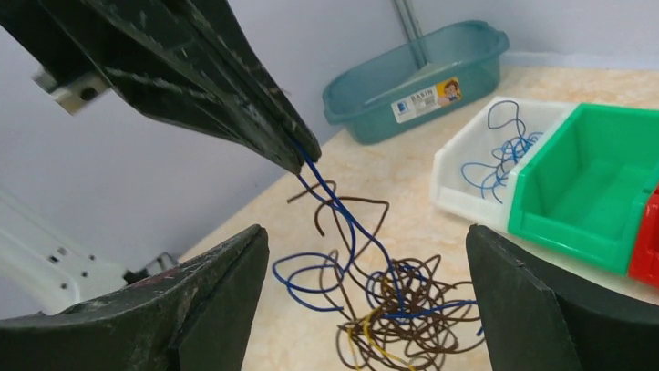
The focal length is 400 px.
### Holding the camera still, in which sideways direction must the shallow white plastic bin at (485, 145) be moved to be centred in the image?
(A) left
(B) right
(A) left

### Is the gripper's fingertip position short of the shallow white plastic bin at (485, 145) after moving 50 centimetres forward?
(A) Yes
(B) No
(B) No

